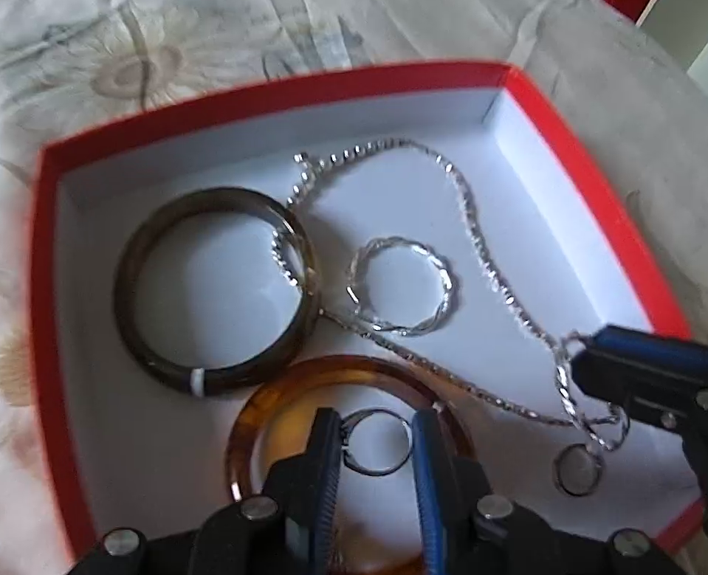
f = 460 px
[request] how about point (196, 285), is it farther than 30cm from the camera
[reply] Nope
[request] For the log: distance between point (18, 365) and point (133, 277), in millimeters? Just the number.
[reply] 55
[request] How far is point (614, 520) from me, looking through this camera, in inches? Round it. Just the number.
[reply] 5
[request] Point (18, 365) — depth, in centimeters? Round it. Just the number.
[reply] 13
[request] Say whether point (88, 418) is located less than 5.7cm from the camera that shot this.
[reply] Nope
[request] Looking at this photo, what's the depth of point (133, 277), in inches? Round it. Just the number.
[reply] 6
